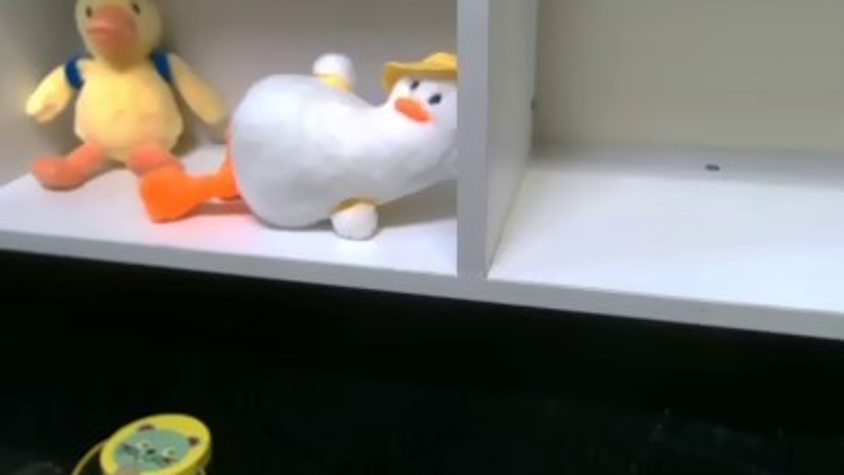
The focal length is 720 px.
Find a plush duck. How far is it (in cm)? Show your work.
Location: (329, 156)
Edges: (298, 75), (298, 226)
Span in the image = 226 − 75 = 151 px
True span ≈ 7.5 cm
Distance = focal length × true span / span in the image = 720 × 7.5 / 151 = 35.8 cm
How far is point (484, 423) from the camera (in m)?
0.366
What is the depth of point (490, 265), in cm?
32.8
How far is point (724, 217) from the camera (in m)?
0.371
